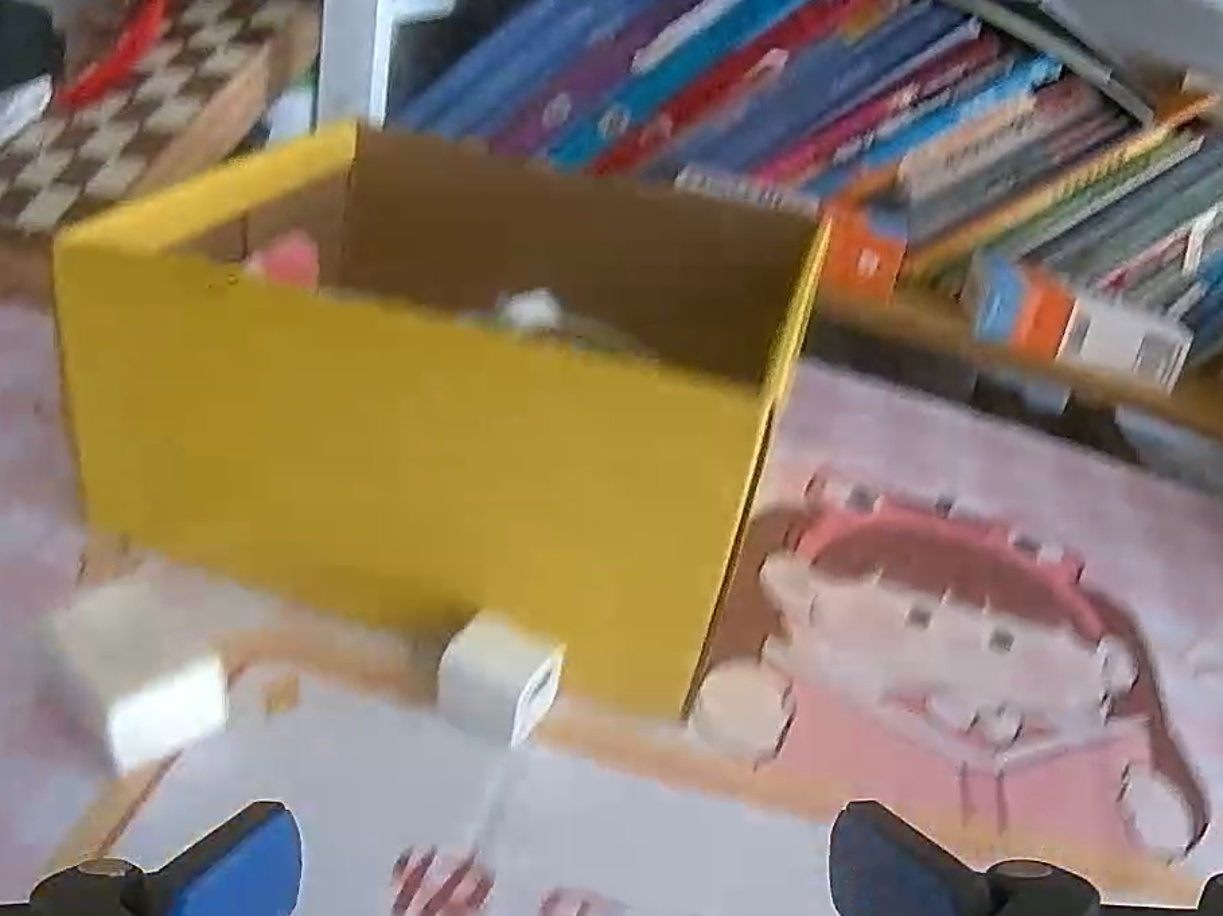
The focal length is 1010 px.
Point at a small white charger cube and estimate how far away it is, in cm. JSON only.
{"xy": [499, 683], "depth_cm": 29.5}
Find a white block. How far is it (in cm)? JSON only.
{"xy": [136, 665], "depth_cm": 27.0}
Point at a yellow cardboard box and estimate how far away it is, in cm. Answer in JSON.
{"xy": [406, 448], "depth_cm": 28.9}
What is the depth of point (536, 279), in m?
0.468
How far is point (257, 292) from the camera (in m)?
0.275
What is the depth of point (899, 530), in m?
0.438
